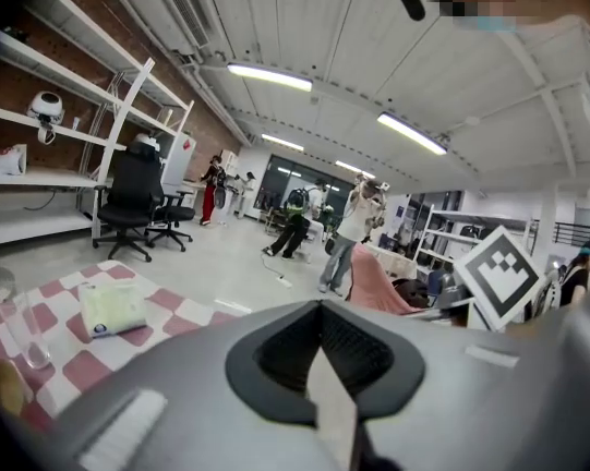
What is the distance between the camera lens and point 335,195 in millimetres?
4765

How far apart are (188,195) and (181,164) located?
0.720 meters

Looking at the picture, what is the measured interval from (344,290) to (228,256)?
1.733 metres

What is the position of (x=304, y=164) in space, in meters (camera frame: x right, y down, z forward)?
(0.269, -2.173, 4.699)

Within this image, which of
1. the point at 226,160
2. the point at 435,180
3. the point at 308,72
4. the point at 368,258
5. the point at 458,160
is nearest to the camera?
the point at 368,258

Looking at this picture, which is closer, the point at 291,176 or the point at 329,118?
the point at 329,118

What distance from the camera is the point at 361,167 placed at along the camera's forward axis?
4.047m

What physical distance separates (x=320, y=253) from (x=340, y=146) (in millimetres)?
2852

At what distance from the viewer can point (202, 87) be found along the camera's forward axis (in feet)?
6.965

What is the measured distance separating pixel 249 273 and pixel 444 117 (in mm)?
3379

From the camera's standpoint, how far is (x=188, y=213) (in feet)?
6.303

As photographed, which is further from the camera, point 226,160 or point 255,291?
point 226,160

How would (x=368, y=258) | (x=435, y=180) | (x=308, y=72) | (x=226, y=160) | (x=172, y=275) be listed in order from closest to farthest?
(x=368, y=258)
(x=172, y=275)
(x=308, y=72)
(x=435, y=180)
(x=226, y=160)

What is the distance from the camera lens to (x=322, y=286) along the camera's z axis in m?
2.199

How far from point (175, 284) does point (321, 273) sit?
83.99 inches

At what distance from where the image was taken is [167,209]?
5.339ft

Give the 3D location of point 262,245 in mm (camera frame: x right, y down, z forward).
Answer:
(-653, 209, 3277)

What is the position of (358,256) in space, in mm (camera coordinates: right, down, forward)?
(457, 161, 1137)

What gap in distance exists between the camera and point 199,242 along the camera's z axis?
2.339 metres

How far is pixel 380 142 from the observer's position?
284.5 centimetres

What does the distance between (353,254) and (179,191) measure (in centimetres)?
236.0

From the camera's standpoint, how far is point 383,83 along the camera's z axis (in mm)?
1375
